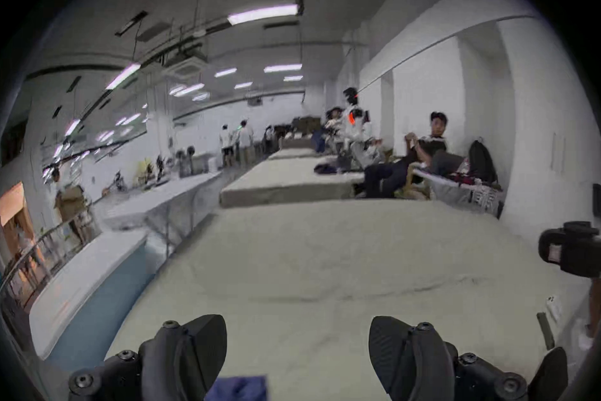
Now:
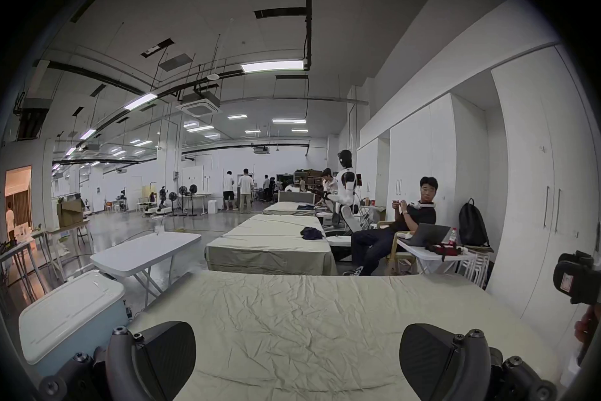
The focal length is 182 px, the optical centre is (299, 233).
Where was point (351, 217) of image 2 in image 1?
[361, 154]
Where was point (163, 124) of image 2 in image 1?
[149, 94]
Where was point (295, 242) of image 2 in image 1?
[311, 177]
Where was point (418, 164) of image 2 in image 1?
[425, 102]
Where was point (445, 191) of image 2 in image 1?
[454, 129]
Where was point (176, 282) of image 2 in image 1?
[199, 224]
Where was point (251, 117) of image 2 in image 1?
[240, 70]
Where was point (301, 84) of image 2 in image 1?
[292, 30]
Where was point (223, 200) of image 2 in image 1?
[222, 157]
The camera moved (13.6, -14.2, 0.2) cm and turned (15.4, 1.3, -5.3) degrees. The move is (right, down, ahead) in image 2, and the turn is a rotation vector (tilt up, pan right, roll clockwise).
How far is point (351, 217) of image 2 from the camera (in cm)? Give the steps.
Match in image 1: (361, 154)
Lens distortion: too large to triangulate
Depth ≈ 246.3 cm
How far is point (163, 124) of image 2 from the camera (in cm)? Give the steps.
Match in image 1: (149, 94)
Lens distortion: too large to triangulate
Depth ≈ 544.5 cm
